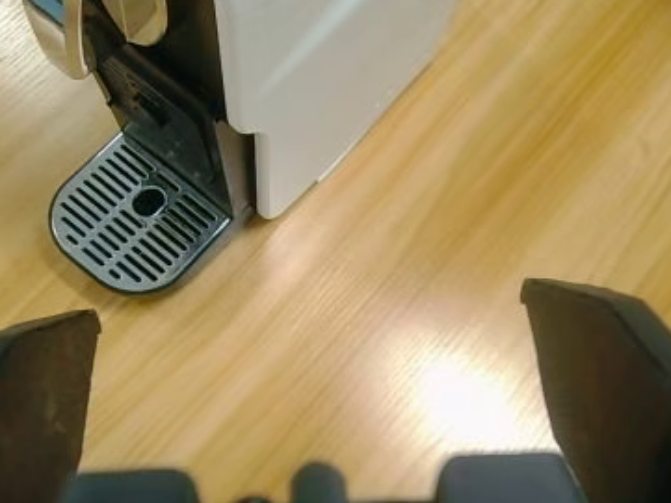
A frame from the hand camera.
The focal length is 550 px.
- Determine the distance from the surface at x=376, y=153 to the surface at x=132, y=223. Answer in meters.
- 0.163m.
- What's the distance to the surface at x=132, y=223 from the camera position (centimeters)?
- 30.9cm.
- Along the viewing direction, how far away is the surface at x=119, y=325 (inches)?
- 12.2in.
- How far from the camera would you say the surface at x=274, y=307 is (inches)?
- 12.9in.
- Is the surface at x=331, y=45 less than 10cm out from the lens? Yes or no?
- No.
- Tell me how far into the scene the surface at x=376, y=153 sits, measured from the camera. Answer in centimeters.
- 38.1cm.
